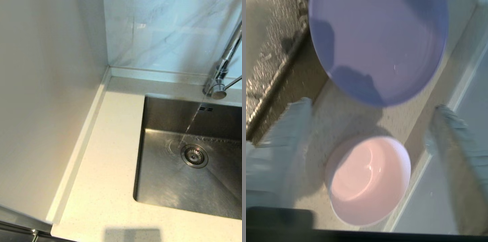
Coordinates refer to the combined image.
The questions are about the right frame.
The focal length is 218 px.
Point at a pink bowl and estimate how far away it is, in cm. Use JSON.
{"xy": [368, 180], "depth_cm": 32.8}
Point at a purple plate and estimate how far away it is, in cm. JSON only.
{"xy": [380, 47], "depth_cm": 28.5}
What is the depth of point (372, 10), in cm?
27.4
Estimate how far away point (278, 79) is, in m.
0.45
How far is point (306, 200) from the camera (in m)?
0.29
